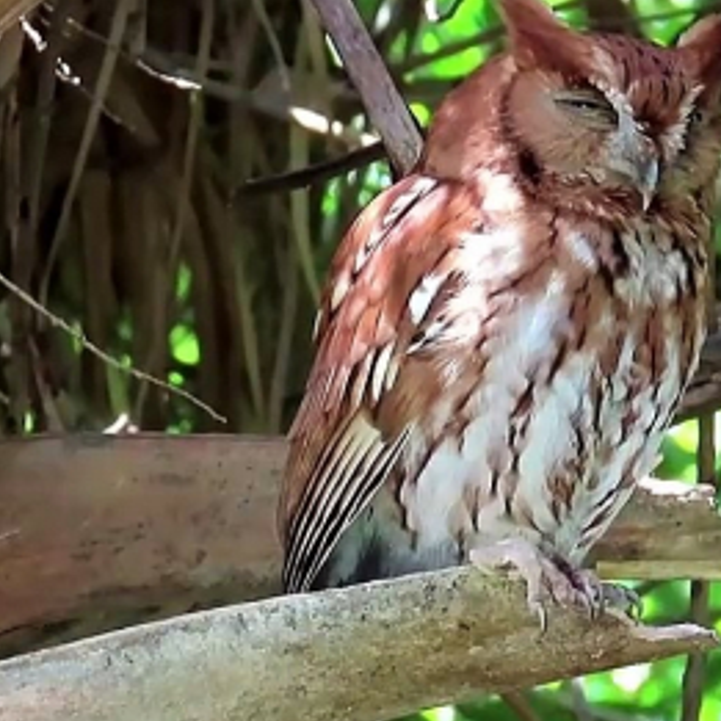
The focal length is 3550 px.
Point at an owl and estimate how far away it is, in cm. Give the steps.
Location: (512, 319)
Edges: (379, 578), (705, 20)
Size in the image = sqrt((705 - 379)^2 + (578 - 20)^2) = 646 px
Actual size: about 21.7 cm
Depth = focal length * actual size / size in the image = 3550 * 21.7 / 646 = 119.2 cm
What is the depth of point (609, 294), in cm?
119.0
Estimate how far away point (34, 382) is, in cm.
132.1
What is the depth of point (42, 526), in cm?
107.0
